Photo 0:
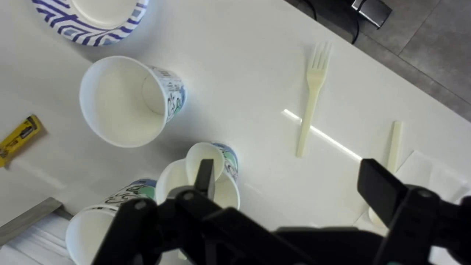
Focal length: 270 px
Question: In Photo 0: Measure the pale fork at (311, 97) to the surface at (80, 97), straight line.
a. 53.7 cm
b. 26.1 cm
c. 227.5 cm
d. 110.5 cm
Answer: b.

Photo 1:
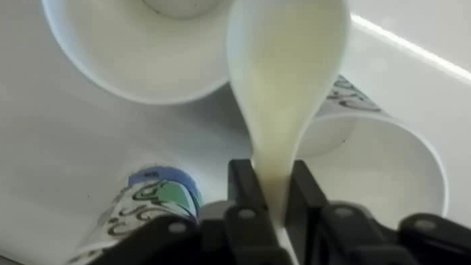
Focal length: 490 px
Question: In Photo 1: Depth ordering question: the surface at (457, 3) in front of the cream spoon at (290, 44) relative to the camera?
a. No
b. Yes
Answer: a.

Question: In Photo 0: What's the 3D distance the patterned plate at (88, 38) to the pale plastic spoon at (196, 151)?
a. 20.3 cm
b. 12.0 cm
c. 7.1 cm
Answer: a.

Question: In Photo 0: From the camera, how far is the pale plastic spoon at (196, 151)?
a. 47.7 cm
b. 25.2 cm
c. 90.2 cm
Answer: b.

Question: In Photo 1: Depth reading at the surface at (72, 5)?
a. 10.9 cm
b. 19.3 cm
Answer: b.

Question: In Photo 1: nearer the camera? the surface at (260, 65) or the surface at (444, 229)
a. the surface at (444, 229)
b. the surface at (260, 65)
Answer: a.

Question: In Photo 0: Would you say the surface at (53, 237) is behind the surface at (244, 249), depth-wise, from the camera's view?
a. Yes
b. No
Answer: a.

